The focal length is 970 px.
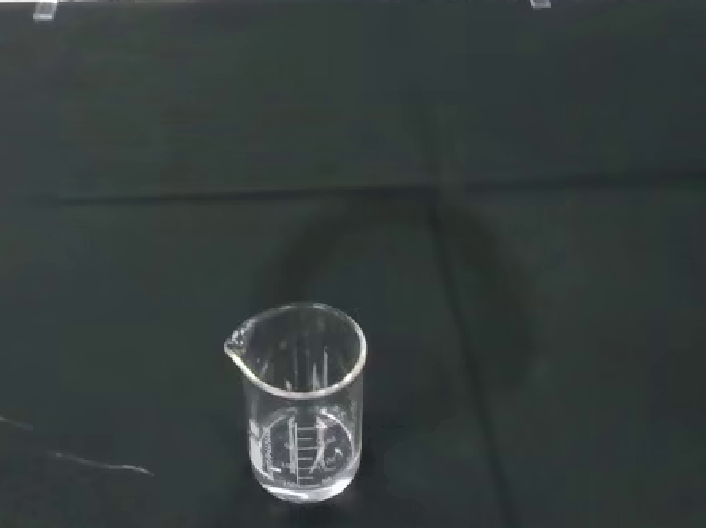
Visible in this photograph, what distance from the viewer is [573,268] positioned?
0.701 meters

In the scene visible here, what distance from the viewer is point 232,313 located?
26.02 inches

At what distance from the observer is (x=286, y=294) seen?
676 millimetres

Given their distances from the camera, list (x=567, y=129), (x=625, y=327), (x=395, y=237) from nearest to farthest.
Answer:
(x=625, y=327)
(x=395, y=237)
(x=567, y=129)

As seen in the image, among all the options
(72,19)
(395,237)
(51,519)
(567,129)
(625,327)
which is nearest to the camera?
(51,519)

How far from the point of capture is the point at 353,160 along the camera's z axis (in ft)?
2.623

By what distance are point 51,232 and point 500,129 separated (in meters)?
0.380

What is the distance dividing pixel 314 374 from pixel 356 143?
31.5 cm

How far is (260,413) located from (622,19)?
66.9 cm

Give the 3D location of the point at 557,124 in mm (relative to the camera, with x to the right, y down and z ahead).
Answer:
(178, -122, 845)

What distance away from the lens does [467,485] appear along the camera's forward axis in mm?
555

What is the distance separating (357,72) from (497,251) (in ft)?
0.905

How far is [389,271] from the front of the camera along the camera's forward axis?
2.280 feet

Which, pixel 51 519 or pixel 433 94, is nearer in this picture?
pixel 51 519

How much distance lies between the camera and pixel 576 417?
59.5 cm

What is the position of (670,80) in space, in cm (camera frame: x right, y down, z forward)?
(29.4, -17.1, 90.4)

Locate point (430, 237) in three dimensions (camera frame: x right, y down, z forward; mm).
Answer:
(58, -20, 727)

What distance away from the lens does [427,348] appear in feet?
2.095

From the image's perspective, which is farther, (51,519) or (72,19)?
(72,19)

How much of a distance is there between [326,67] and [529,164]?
0.229m

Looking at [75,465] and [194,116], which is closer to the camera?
[75,465]

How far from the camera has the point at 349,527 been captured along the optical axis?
0.534 metres

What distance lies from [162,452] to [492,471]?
0.194 metres
